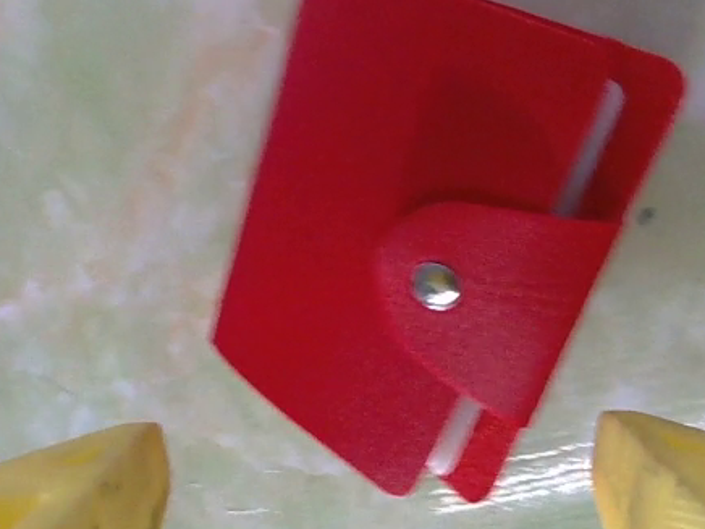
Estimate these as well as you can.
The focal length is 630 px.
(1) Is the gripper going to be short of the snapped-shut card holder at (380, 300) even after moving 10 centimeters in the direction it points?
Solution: no
